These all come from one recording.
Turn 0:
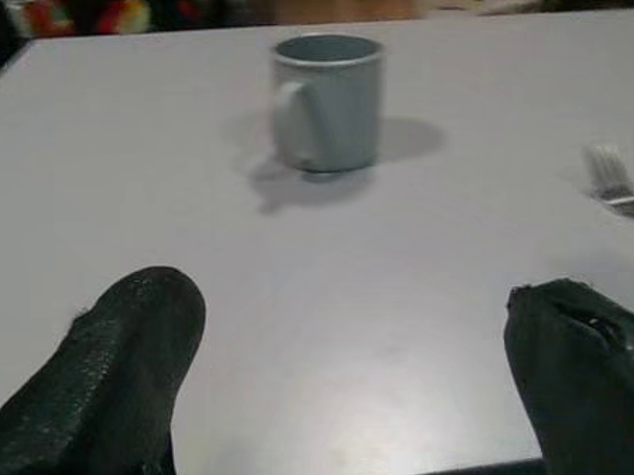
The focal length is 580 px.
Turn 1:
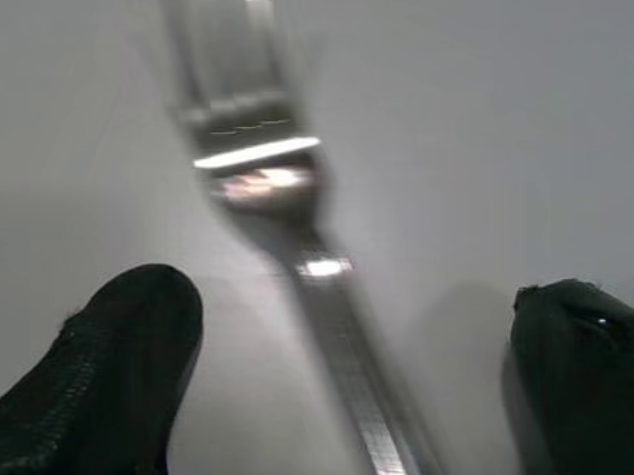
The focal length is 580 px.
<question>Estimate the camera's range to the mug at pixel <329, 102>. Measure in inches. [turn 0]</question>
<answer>14.7 inches.</answer>
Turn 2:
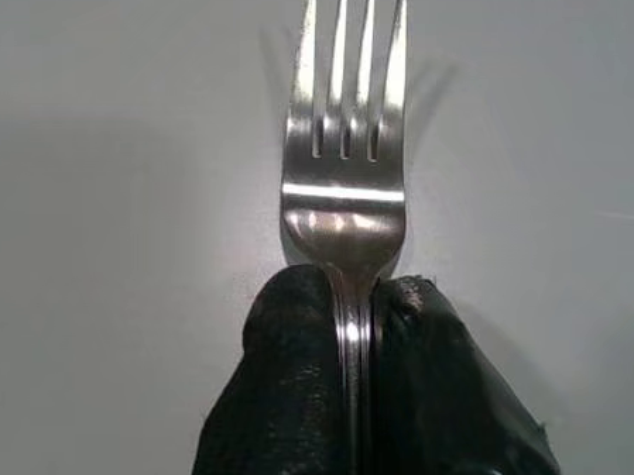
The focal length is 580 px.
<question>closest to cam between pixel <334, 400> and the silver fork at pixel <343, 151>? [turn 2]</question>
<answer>Pixel <334, 400>.</answer>
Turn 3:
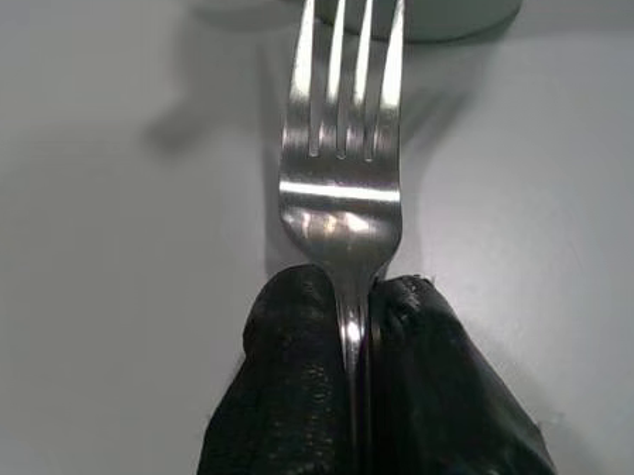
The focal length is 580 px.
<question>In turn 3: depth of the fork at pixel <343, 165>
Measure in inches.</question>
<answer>4.7 inches.</answer>
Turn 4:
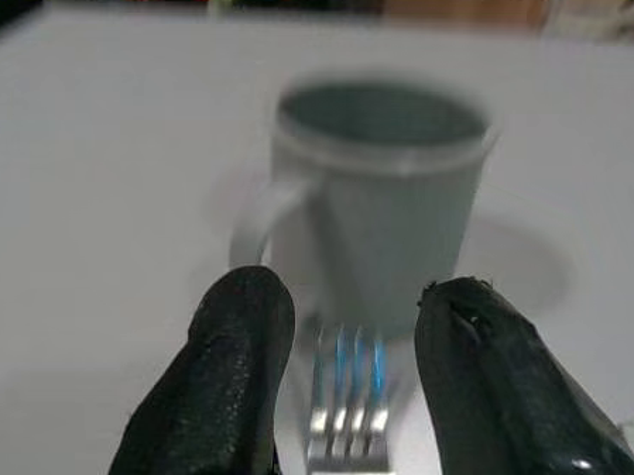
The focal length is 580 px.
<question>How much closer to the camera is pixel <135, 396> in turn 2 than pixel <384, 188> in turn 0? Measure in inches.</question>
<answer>11.5 inches.</answer>
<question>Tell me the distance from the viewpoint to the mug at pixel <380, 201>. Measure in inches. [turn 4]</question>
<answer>7.0 inches.</answer>
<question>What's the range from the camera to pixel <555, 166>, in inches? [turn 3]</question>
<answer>5.2 inches.</answer>
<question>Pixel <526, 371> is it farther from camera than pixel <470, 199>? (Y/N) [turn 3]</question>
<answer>N.</answer>
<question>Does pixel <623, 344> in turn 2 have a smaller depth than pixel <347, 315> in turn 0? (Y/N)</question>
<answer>Y.</answer>
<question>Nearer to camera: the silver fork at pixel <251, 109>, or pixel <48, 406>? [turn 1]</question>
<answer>Pixel <48, 406>.</answer>
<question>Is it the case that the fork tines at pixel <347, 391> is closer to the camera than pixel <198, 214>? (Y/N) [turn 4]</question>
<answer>Y.</answer>
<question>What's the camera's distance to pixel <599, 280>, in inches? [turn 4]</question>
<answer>10.1 inches.</answer>
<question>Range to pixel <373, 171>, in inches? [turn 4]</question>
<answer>6.9 inches.</answer>
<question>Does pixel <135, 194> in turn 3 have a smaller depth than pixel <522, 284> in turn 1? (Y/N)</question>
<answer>N.</answer>
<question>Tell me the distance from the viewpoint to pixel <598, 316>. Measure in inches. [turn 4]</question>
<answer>9.3 inches.</answer>
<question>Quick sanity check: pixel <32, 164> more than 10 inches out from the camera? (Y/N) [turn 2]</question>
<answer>N.</answer>
